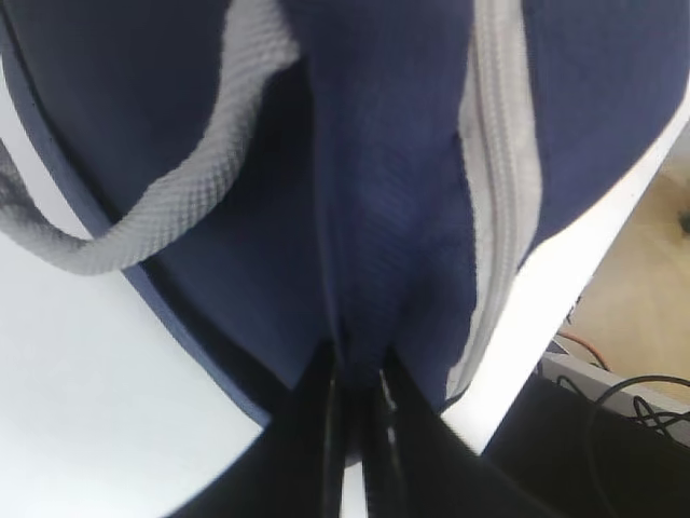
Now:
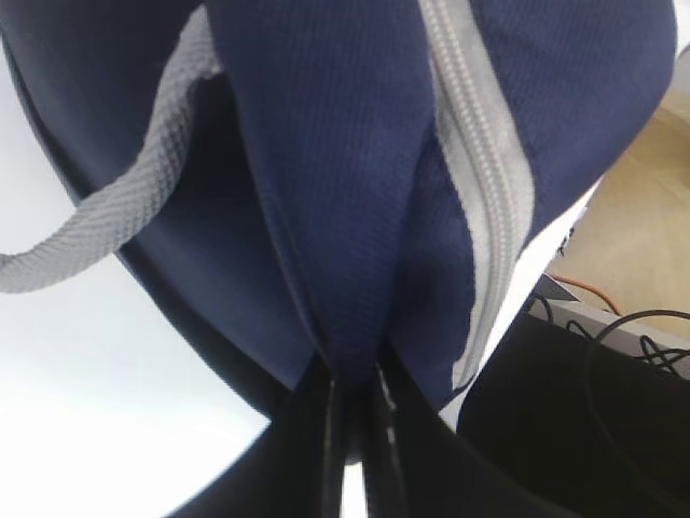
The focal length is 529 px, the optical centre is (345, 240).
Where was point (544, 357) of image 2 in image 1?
[537, 415]
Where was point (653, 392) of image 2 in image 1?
[649, 456]
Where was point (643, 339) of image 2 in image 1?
[636, 399]
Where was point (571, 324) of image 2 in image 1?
[562, 379]
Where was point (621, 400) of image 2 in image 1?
[616, 464]
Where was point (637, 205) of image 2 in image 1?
[623, 258]
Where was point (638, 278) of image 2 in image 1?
[624, 331]
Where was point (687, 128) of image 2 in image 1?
[671, 184]
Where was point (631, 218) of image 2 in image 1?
[617, 270]
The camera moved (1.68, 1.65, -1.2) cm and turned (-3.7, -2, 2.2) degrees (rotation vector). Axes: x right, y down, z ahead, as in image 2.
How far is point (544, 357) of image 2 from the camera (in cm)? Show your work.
Same point in image 1: (537, 415)
Lens distortion: small
With the camera's turn undone = (537, 415) rotated by (3.7, 2, -2.2) degrees = (560, 372)
Parallax in x = 560 - 544 = 16 px
Pixels from centre = 560 - 345 = 215 px
Depth = (focal length * move right - pixels from centre * move ahead) / parallax = (529 * 1.68 - 215 * (-1.2)) / 16 = (888.72 - (-258)) / 16 = 1146.72 / 16 = 71.7 cm
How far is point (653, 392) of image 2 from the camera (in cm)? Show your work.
Same point in image 1: (649, 456)
Lens distortion: small
With the camera's turn undone = (649, 456) rotated by (3.7, 2, -2.2) degrees = (674, 409)
Parallax in x = 674 - 653 = 21 px
Pixels from centre = 674 - 345 = 329 px
Depth = (focal length * move right - pixels from centre * move ahead) / parallax = (529 * 1.68 - 329 * (-1.2)) / 21 = (888.72 - (-394.8)) / 21 = 1283.52 / 21 = 61.1 cm
